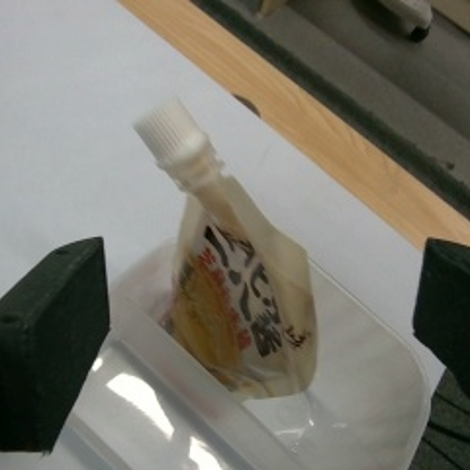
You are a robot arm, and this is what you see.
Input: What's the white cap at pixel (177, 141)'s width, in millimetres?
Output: 17
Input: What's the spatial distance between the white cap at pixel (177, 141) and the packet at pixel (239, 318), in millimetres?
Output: 77
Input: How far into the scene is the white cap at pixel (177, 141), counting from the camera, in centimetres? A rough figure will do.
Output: 13
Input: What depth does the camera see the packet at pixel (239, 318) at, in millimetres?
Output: 170
